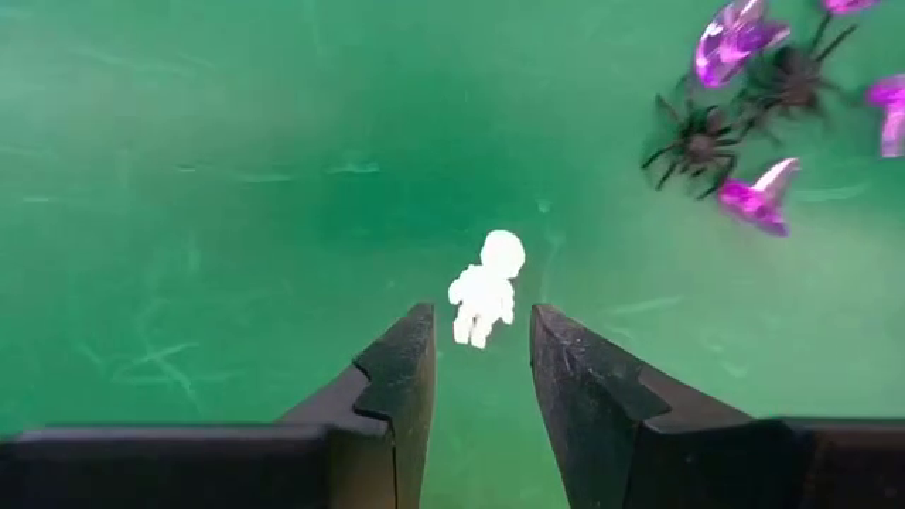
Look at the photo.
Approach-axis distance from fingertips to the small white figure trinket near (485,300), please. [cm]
3.6
